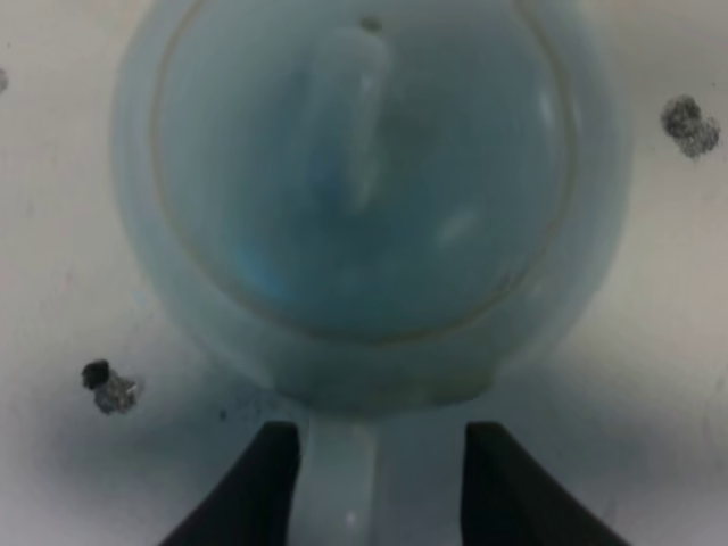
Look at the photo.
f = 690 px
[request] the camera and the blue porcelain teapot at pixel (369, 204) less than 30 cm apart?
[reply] yep
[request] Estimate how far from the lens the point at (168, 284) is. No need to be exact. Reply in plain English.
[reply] Estimated at 15 cm.
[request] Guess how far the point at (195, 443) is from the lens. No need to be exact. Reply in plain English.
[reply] The camera is 15 cm from the point at (195, 443).
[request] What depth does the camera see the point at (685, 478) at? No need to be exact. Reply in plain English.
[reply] The depth is 15 cm.
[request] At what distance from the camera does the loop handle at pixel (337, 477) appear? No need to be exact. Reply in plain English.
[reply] Somewhere near 15 cm.
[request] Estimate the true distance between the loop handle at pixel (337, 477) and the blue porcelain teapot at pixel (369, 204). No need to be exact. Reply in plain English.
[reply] ~6 cm
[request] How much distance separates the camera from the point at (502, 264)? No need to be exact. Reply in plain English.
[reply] It's about 14 cm away.
